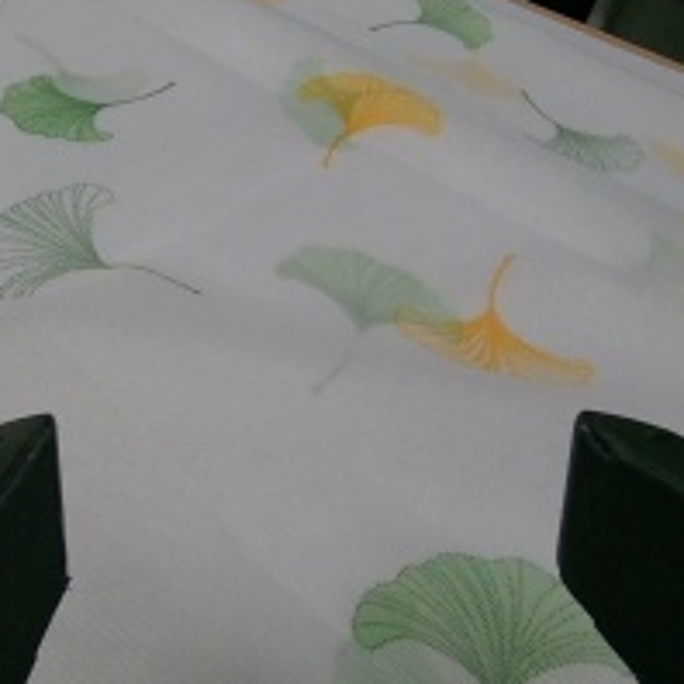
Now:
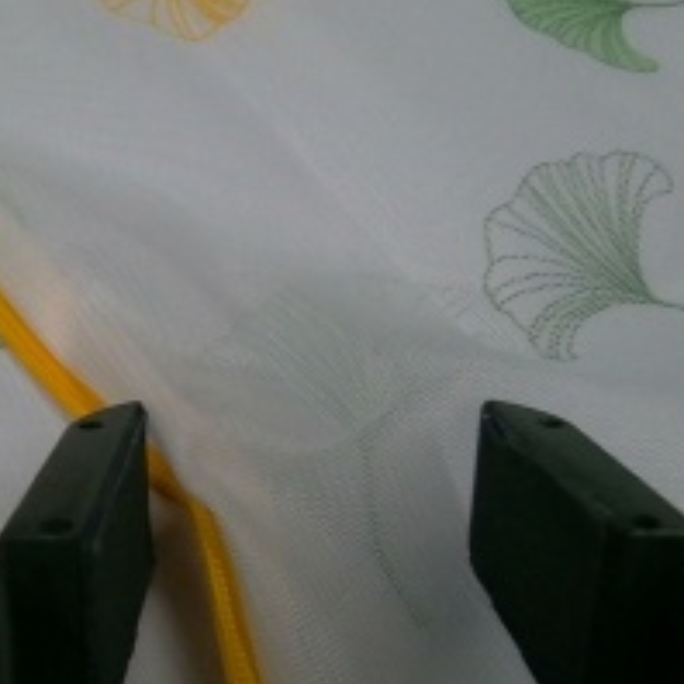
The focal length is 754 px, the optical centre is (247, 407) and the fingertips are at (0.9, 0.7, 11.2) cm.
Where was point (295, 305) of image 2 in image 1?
out of view
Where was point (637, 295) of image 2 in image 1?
[91, 263]
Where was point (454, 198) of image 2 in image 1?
out of view
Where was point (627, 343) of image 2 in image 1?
[75, 288]
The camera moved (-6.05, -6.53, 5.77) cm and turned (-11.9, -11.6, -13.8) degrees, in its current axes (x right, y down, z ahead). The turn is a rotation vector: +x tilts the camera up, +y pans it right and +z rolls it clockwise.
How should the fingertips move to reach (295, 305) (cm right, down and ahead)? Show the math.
Same point in image 1: out of view, so can't triangulate
Depth by eye ~ 12.8 cm
Right of the camera = (x - centre x) * depth / focal length = (295 - 247) * 12.8 / 754 = 0.8 cm
Down from the camera = (y - centre y) * depth / focal length = (305 - 407) * 12.8 / 754 = -1.7 cm
Offset = (right, down, depth) - fingertips = (0.8, -1.7, 12.8) - (0.9, 0.7, 11.2) = (-0.1, -2.4, 1.6) cm
Between the fingers? no
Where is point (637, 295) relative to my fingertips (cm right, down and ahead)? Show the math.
Same point in image 1: (91, 263)
Lens distortion: small
Corrected for the turn = (91, 263) rotated by (11.9, 11.6, 13.8) degrees = (300, 79)
Shift in x = 300 - 637 = -337 px
Pixels from centre = 300 - 247 = 53 px
Depth = (focal length * move right - pixels from centre * move ahead) / shift = (754 * (-6.05) - 53 * 5.77) / (-337) = (-4561.7 - 305.81) / (-337) = -4867.51 / (-337) = 14.4 cm
Right of the camera = (x - centre x) * depth / focal length = (637 - 247) * 14.4 / 754 = 7.4 cm
Down from the camera = (y - centre y) * depth / focal length = (295 - 407) * 14.4 / 754 = -2.1 cm
Offset = (right, down, depth) - fingertips = (7.4, -2.1, 14.4) - (0.9, 0.7, 11.2) = (6.5, -2.8, 3.2) cm
Between the fingers? no
